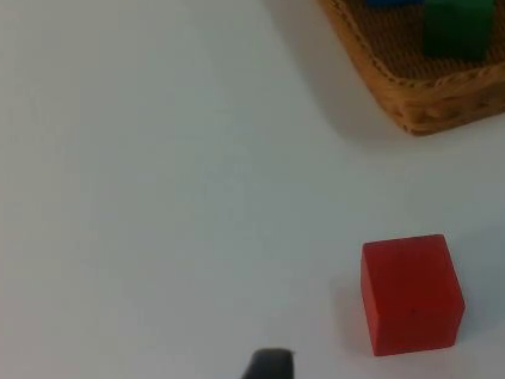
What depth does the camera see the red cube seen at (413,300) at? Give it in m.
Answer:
0.403
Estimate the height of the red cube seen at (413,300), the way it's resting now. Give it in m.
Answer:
0.049
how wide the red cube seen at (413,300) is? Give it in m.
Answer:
0.056
